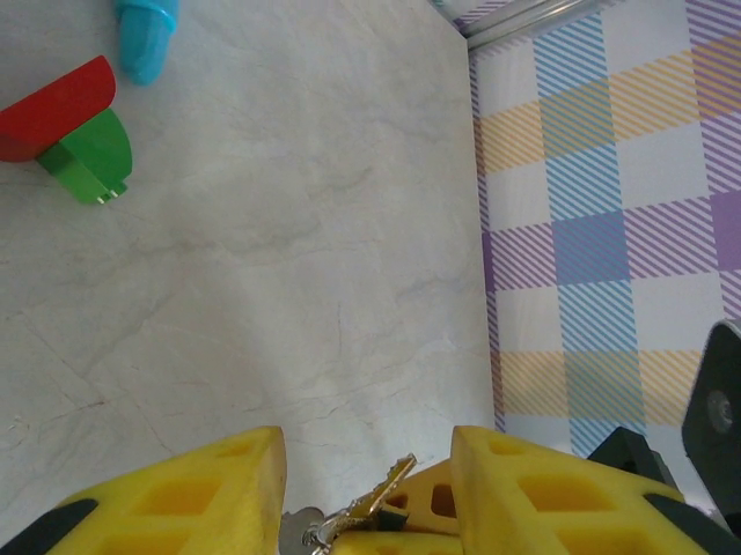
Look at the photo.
A scan reads the image's pixels row by row starting from the bottom. Which does it reach first, the key at <373, 500> or the green block at <90, 155>?
A. the key B. the green block
A.
For a time-of-flight sensor at the lens, would the green block at <90, 155> or the key at <373, 500> return its echo later? Choose the key at <373, 500> or the green block at <90, 155>.
A. the green block B. the key
A.
From the camera's view, which of right or left makes the statement 'the key at <373, 500> lies to the ___ of the red block at <56, 110>' untrue?
A. right B. left
B.
Looking at this photo, which side of the key at <373, 500> holds the red block at <56, 110>, left or right?
A. left B. right
A.
With only the camera's flash lighting them and equally reflective surfaces, which should I tell someone will look dimmer, the key at <373, 500> or the red block at <56, 110>?
A. the key B. the red block
B.
Would the key at <373, 500> have a smaller row number than the green block at <90, 155> in an image array where row 0 is the top?
A. yes B. no
B.
